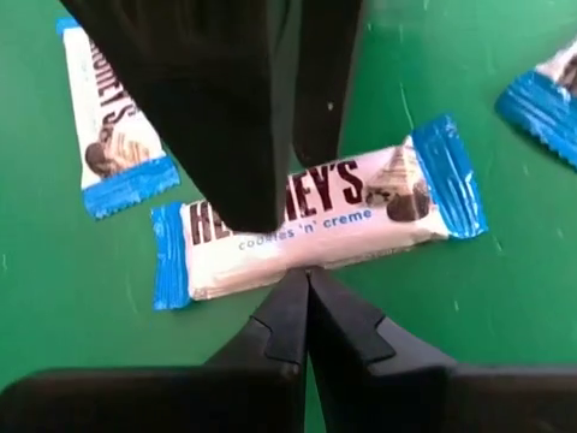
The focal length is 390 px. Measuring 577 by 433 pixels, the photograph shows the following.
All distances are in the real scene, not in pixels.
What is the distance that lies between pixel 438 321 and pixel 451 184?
0.035 metres

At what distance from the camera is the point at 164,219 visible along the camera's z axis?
0.380 feet

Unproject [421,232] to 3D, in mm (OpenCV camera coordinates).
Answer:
(33, 4, 98)

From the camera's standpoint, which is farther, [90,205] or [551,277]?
[90,205]

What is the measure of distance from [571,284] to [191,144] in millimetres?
93

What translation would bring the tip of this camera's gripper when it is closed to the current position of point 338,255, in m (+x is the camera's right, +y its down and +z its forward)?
(0.006, -0.009, -0.008)

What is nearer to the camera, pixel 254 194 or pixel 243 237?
pixel 254 194

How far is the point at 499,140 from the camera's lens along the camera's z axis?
0.352 feet

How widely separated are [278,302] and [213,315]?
3.5 centimetres

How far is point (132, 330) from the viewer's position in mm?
112

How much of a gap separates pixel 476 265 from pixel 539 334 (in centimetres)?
2.0

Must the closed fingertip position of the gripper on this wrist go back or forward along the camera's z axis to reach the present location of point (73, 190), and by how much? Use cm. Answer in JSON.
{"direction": "forward", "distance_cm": 2.1}

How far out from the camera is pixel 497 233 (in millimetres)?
101

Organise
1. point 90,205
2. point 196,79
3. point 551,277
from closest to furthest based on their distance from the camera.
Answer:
point 196,79, point 551,277, point 90,205

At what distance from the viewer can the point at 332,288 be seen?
9.0 cm

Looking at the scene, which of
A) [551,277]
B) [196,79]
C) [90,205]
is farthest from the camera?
[90,205]

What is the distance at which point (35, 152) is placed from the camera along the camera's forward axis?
5.45 inches

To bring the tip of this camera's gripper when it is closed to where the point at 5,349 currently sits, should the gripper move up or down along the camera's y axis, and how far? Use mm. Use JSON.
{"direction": "down", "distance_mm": 23}

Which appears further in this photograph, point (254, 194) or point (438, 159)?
point (438, 159)

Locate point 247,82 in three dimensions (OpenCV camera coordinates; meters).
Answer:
(-0.006, -0.018, 0.052)

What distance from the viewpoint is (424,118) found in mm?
113

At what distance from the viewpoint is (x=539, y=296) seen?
0.095m

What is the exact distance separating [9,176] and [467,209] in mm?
152

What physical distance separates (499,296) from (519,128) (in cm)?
4.6

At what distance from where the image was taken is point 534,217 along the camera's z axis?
100 millimetres

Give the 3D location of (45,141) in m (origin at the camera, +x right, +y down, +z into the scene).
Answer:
(-0.089, -0.028, 0.139)

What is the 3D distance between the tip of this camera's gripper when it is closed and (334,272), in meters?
0.009
